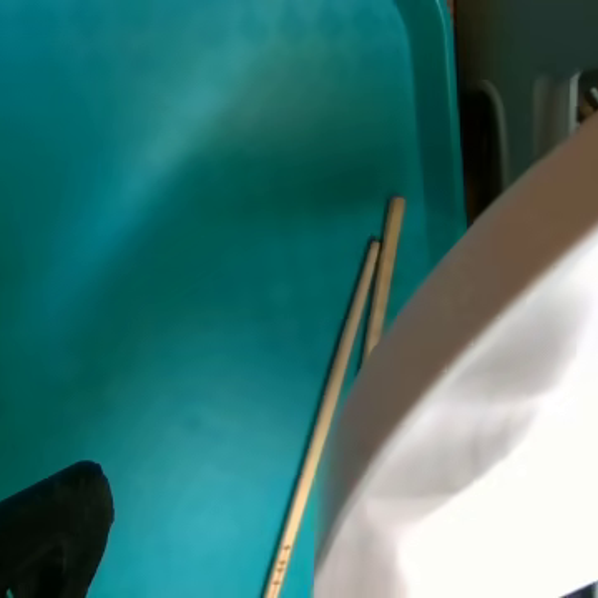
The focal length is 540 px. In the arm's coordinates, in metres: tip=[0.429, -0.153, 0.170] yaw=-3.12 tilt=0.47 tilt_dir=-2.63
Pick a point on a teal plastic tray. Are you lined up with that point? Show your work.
Teal plastic tray: pixel (125, 163)
Spot straight below the gripper: (214, 289)
Offset right in the picture ≈ -0.033 m
Offset up in the picture ≈ 0.057 m
Picture right, in the arm's axes = (cos(yaw), sin(yaw)) = (cos(-3.12), sin(-3.12)) = (-1.000, -0.022)
Picture up, in the arm's axes = (-sin(yaw), cos(yaw)) = (0.022, -1.000)
Move = offset right × picture right + offset up × picture up = -0.033 × (-1.000, -0.022) + 0.057 × (0.022, -1.000) = (0.034, -0.056) m
Goal = tip + move = (0.429, -0.153) + (0.034, -0.056) = (0.463, -0.209) m
Length of the move = √(0.034² + (-0.056)²) = 0.066 m
Lined up (within 0.02 m)? 0.066 ≥ 0.02, so no
